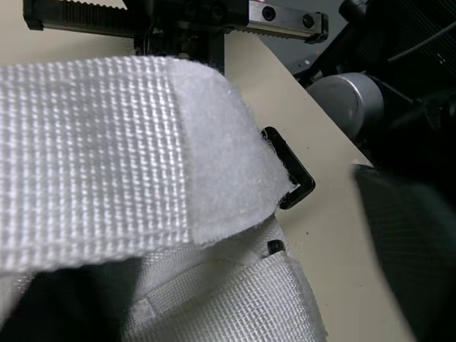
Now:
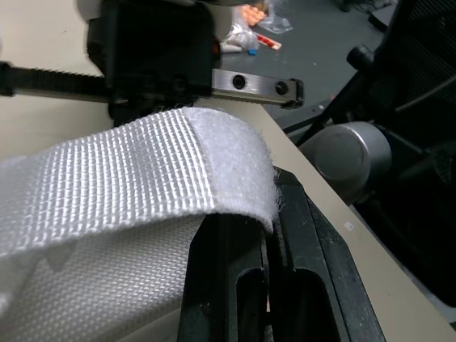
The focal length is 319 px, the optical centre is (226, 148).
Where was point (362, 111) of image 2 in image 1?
[347, 66]
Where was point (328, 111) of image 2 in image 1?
[317, 65]
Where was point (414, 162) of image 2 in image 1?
[405, 110]
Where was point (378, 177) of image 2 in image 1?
[371, 126]
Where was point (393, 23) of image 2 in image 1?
out of view
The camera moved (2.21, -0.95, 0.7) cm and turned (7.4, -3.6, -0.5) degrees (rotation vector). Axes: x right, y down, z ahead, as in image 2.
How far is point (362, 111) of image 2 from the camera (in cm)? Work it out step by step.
Same point in image 1: (347, 66)
Lens distortion: small
Corrected for the turn = (347, 66) rotated by (-7.4, 3.6, 0.5) degrees = (368, 108)
Parallax in x = 368 - 362 = 6 px, too small to triangulate
Depth: about 61.0 cm
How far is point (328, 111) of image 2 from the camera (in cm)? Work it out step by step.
Same point in image 1: (317, 65)
Lens distortion: small
Corrected for the turn = (317, 65) rotated by (-7.4, 3.6, 0.5) degrees = (337, 107)
Parallax in x = 337 - 328 = 9 px, too small to triangulate
Depth: about 71.5 cm
